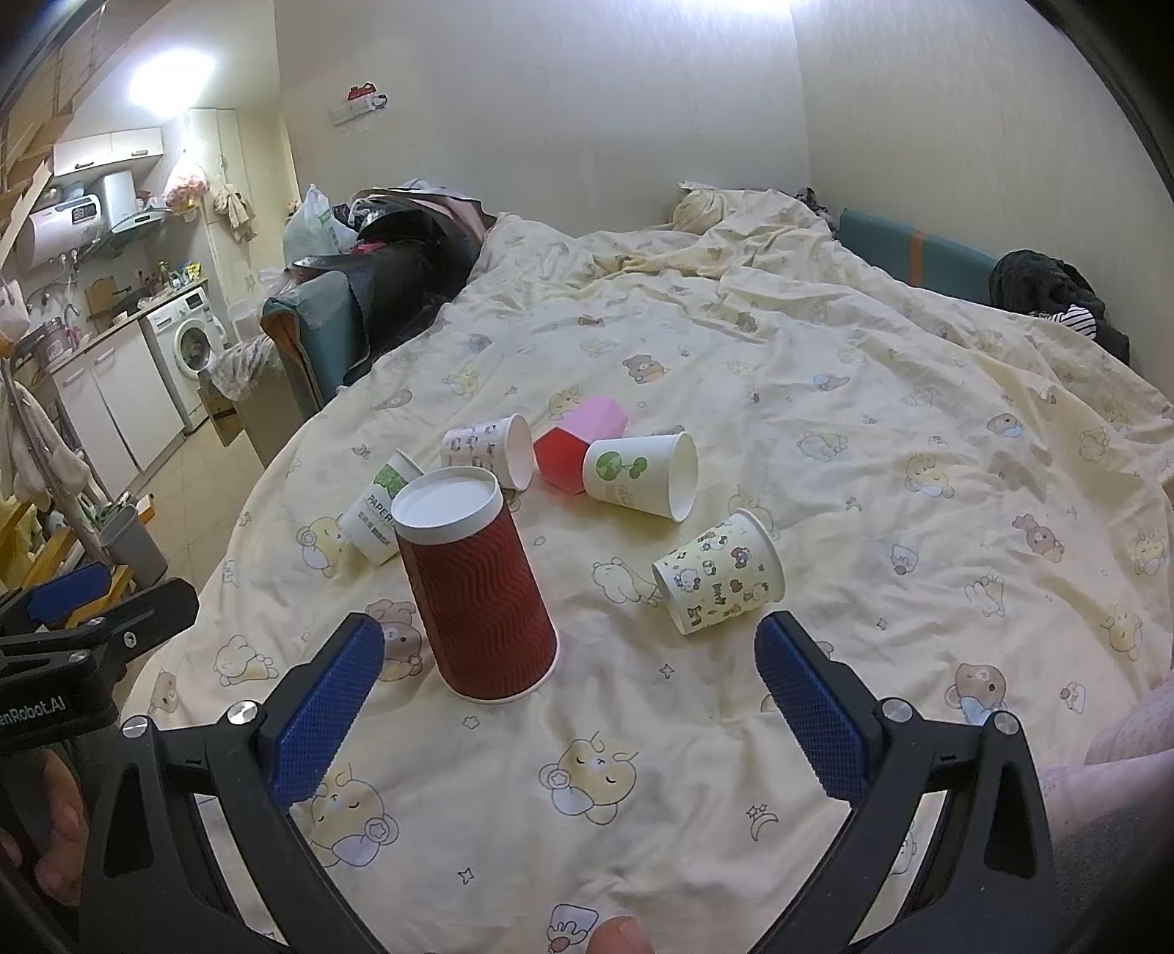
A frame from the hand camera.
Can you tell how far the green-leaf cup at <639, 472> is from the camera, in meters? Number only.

0.346

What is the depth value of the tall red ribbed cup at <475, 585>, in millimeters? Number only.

222

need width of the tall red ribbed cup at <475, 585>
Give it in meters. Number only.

0.067

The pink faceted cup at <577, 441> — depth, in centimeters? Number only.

39.0

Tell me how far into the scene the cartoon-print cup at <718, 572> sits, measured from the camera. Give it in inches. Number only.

10.3

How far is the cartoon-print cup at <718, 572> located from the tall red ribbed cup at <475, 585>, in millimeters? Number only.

144

